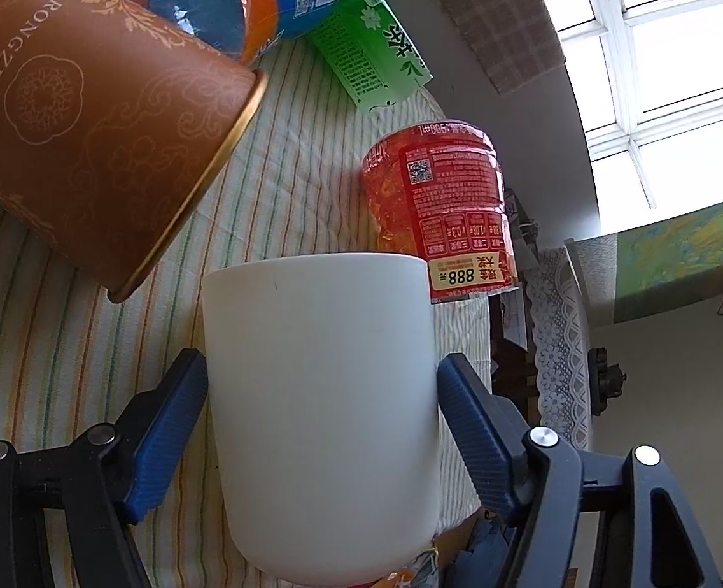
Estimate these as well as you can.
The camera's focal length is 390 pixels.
### I'm wondering how far the orange patterned can at <63, 108> is from the plain white cup at <321, 414>. (Unit: mm) Leave out the unit.
83

### So how far is the point at <53, 236> from the point at <650, 157> (mm)? Leave out the unit.
2208

### From this vantage point, how far off is the plain white cup at <321, 414> (mm)? Leave out the unit.
88

